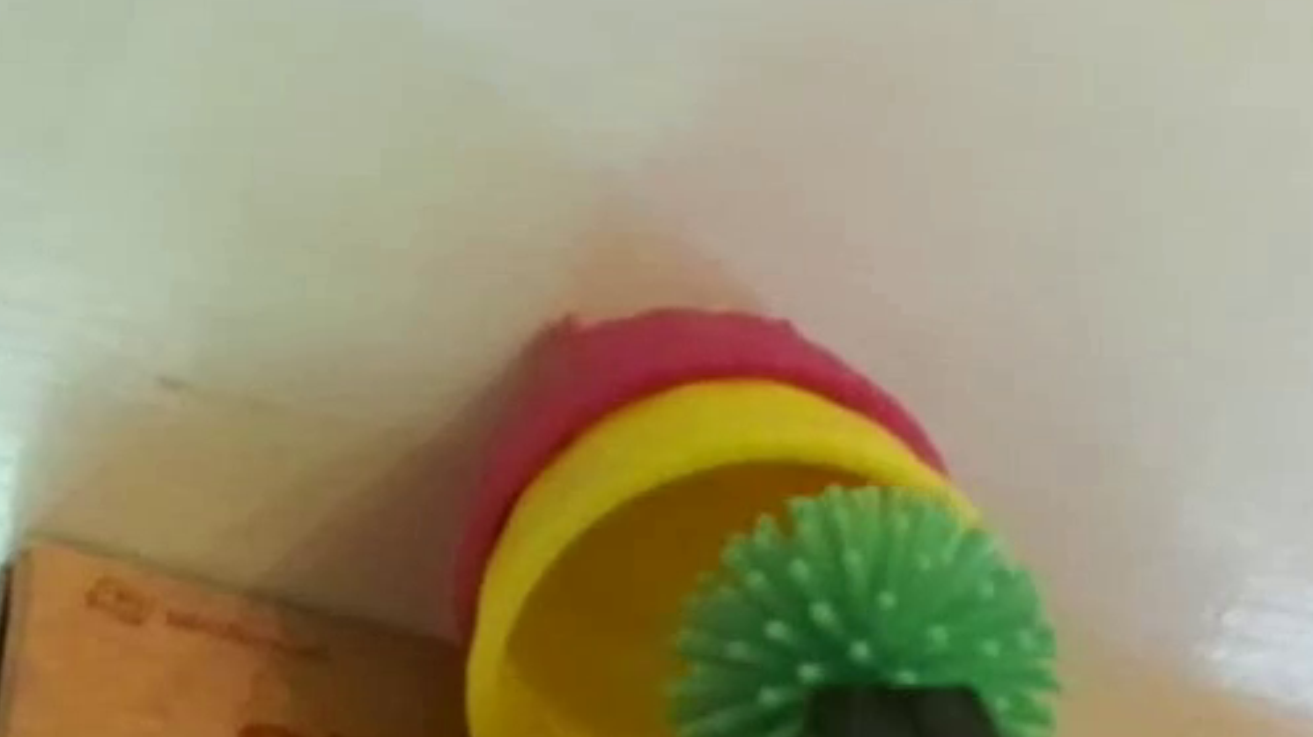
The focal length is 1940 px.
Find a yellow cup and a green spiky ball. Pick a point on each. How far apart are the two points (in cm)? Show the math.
Yellow cup: pixel (709, 453), depth ~ 19.4 cm
Green spiky ball: pixel (873, 593), depth ~ 17.2 cm
Gap across the image ~ 1.9 cm
Depth gap = 19.4 - 17.2 = 2.2 cm
Straight-line distance = sqrt(gap across the image**2 + depth gap**2) = sqrt(1.9**2 + 2.2**2) = 2.9 cm
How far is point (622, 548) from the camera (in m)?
0.21
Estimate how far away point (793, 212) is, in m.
0.24
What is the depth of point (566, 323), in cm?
23.9
